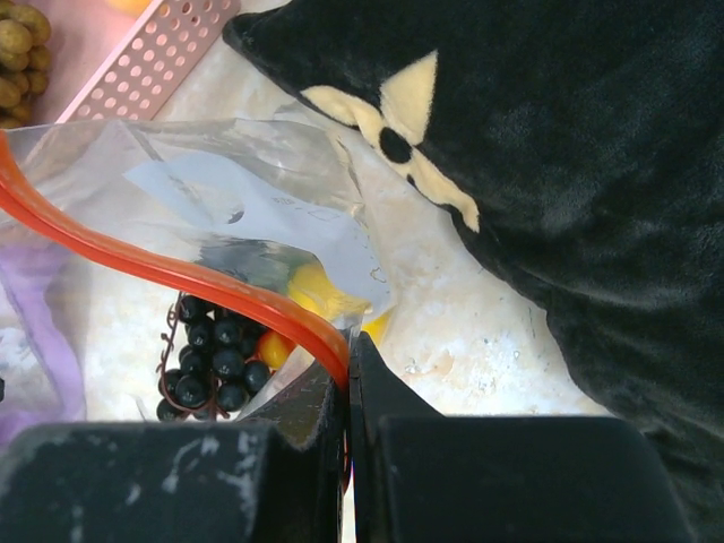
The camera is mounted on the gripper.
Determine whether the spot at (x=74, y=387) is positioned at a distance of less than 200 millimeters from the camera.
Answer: No
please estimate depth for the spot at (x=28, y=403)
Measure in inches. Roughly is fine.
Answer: 14
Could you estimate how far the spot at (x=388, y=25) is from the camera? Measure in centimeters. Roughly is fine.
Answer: 24
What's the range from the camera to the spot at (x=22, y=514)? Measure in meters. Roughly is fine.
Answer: 0.03
